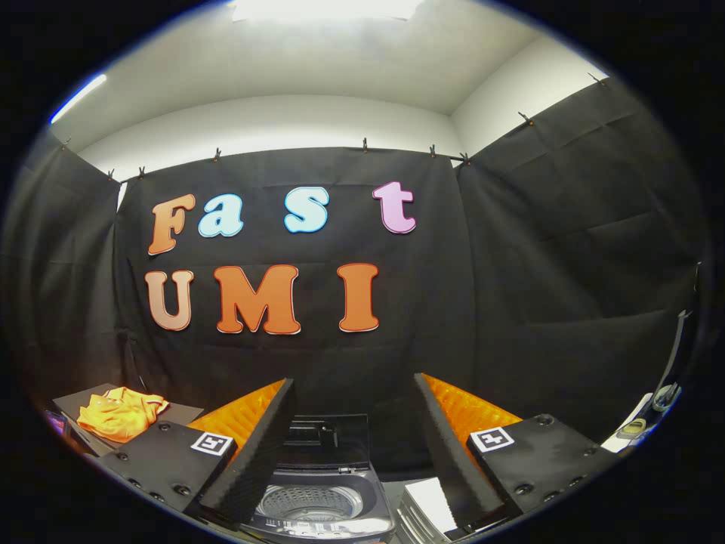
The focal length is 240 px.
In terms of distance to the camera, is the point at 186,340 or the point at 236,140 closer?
the point at 186,340

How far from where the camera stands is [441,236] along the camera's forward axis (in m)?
1.112

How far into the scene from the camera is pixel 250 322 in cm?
93.4

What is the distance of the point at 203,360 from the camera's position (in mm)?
885

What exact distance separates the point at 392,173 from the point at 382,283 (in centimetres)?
64.7

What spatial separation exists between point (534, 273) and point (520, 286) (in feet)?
0.305

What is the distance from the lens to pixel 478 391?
3.131 feet

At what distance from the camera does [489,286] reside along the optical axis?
101.2 centimetres

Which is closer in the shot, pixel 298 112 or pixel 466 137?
pixel 298 112

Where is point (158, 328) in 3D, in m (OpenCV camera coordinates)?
(-1.016, 0.317, 0.853)

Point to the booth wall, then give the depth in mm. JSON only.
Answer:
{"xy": [546, 264], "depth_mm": 760}

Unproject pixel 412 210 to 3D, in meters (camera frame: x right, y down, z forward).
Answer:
(0.243, -0.341, 1.127)

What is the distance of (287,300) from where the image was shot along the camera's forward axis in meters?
0.973

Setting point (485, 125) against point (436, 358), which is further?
point (485, 125)

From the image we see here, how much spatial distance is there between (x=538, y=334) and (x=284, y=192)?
1.320 metres

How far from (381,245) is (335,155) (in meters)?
0.603

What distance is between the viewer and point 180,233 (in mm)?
927

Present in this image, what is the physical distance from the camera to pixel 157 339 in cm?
84.7
